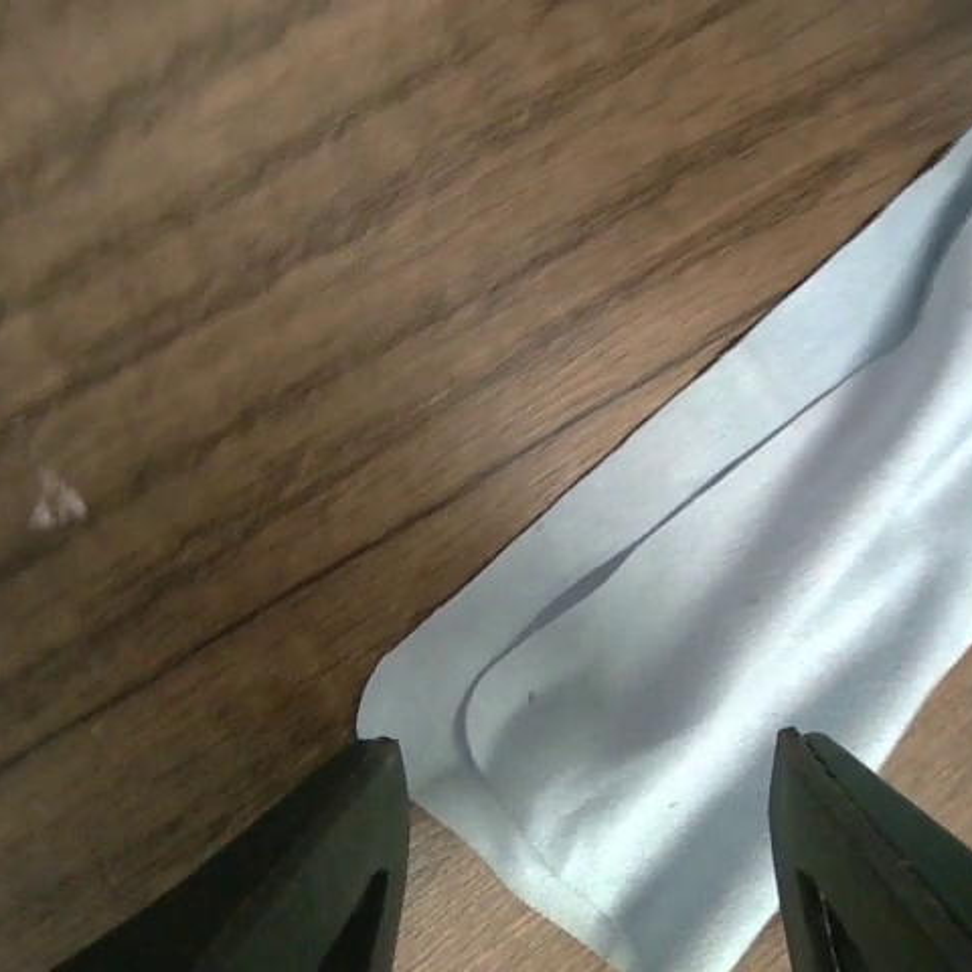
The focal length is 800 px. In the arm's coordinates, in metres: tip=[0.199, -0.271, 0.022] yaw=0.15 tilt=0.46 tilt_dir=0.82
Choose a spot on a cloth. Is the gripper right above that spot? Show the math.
Cloth: at (808, 535)
Spot straight below the gripper: (548, 727)
Error right in the image ≈ 0.042 m
Error up in the image ≈ 0.023 m
Image right, in the arm's axes = (cos(yaw), sin(yaw)) = (cos(0.15), sin(0.15)) = (0.989, 0.149)
Image up, in the arm's axes = (-sin(yaw), cos(yaw)) = (-0.149, 0.989)
Move = error right · image right + error up · image up = 0.042 · (0.989, 0.149) + 0.023 · (-0.149, 0.989) = (0.038, 0.029) m
Goal = tip + move = (0.199, -0.271) + (0.038, 0.029) = (0.237, -0.242) m
Length of the move = √(0.038² + 0.029²) = 0.048 m
Lined up (within 0.02 m)? 0.048 ≥ 0.02, so no
